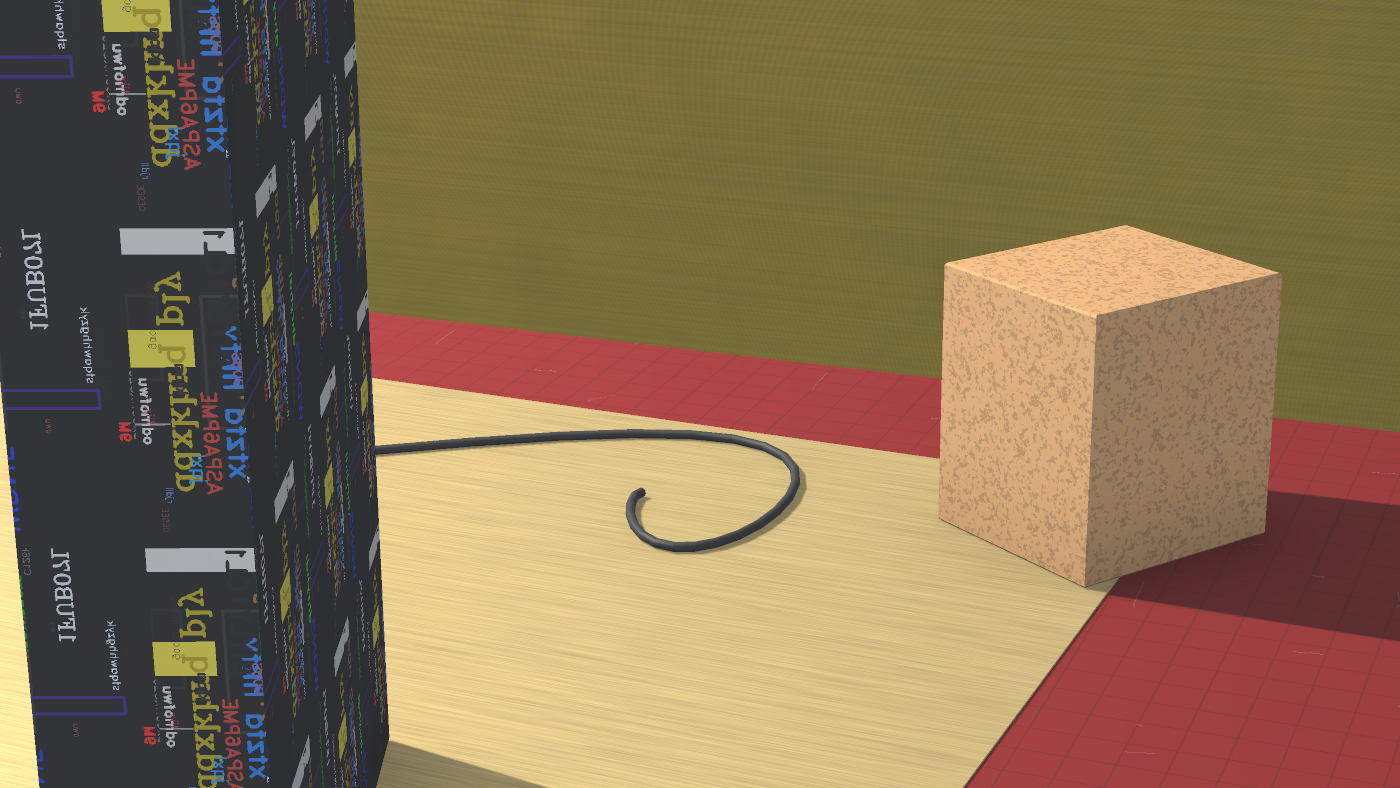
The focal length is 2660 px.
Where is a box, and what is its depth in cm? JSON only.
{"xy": [1107, 401], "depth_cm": 91.0}
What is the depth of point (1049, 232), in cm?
134.4
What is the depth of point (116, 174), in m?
0.559
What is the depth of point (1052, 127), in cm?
132.6
